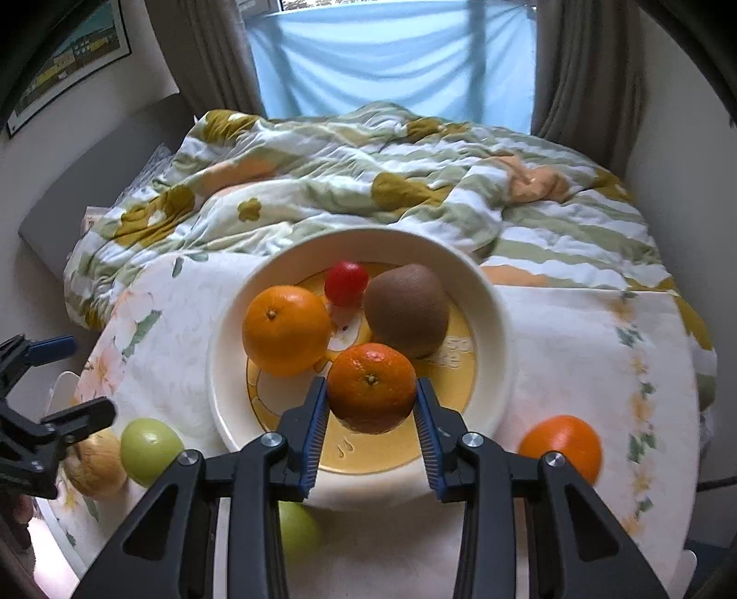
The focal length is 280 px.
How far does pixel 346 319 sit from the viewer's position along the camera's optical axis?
20.9cm

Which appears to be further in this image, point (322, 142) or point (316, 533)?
point (322, 142)

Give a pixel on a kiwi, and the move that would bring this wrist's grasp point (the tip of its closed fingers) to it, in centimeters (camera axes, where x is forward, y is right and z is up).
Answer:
(408,309), offset (3.5, 2.2, 4.0)

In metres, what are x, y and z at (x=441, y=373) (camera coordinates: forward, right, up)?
(0.177, 0.047, -0.038)

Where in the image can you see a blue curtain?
(392, 60)

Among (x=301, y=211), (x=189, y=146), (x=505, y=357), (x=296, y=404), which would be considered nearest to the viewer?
(x=505, y=357)

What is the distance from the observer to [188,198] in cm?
71.7

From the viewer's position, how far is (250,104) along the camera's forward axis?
1014mm

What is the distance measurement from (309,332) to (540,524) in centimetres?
14.6

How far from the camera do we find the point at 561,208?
1.792 ft

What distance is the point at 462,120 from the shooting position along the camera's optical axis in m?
1.032

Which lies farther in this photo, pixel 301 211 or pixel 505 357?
pixel 301 211

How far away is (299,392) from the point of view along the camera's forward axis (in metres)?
0.181

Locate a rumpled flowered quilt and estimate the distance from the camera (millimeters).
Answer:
[369,184], 574 millimeters

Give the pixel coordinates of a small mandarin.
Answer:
(371, 385)

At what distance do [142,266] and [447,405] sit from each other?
0.862 metres

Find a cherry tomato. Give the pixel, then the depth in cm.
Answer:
(347, 284), 20.2 cm

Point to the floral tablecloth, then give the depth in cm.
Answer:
(576, 350), 17.6 cm

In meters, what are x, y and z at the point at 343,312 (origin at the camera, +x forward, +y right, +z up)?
(0.213, -0.019, 0.002)

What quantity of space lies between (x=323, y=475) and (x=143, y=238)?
93.8 centimetres

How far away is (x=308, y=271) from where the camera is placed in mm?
231

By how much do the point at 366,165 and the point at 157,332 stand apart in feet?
1.931

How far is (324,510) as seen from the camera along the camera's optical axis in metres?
0.141
